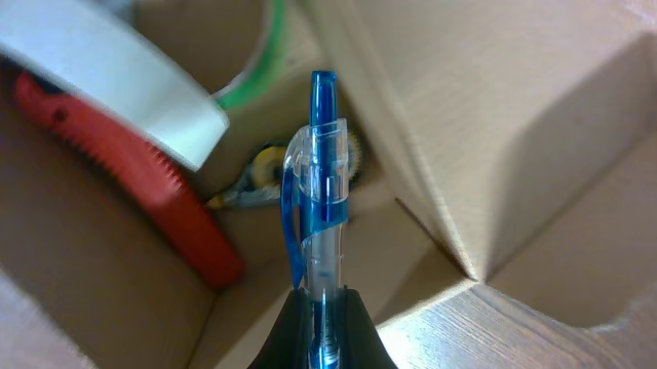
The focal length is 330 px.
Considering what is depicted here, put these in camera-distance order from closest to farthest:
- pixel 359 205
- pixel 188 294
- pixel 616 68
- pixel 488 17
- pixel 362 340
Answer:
pixel 362 340
pixel 488 17
pixel 616 68
pixel 188 294
pixel 359 205

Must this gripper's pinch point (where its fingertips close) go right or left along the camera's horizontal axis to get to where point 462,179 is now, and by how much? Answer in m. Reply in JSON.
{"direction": "right", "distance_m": 0.044}

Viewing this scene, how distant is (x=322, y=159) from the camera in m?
0.077

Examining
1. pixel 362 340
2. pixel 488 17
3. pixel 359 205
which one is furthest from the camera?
pixel 359 205

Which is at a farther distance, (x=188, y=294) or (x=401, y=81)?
(x=188, y=294)

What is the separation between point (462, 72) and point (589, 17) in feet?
0.168

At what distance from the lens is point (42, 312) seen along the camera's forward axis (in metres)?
0.111

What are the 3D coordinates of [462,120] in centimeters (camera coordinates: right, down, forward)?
(4.2, -1.9, 10.2)

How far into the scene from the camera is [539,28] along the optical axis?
101mm

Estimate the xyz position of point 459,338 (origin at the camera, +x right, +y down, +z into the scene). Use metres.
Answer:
(0.098, 0.114, 0.242)

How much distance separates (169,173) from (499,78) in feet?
0.506

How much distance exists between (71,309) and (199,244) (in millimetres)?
76

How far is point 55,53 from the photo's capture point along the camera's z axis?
0.328 ft

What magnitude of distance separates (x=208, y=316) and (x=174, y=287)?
1.09 inches

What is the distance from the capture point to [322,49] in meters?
0.187

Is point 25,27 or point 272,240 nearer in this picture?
point 25,27

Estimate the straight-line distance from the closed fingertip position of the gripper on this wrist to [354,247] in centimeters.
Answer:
8.9

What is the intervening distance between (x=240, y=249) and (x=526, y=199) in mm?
161

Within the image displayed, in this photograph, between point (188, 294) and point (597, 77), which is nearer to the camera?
point (597, 77)

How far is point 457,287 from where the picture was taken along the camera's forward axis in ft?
0.383

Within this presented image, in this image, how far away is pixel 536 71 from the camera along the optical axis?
0.104m

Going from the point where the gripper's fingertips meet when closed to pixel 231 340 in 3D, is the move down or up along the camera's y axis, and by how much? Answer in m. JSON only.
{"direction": "down", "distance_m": 0.040}

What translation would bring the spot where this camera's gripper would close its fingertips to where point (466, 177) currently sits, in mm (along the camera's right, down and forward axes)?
(45, -37, 11)

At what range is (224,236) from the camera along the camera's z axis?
202 millimetres

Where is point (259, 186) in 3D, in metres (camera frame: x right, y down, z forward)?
(-0.038, 0.002, 0.191)

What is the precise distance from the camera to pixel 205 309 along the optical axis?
192mm
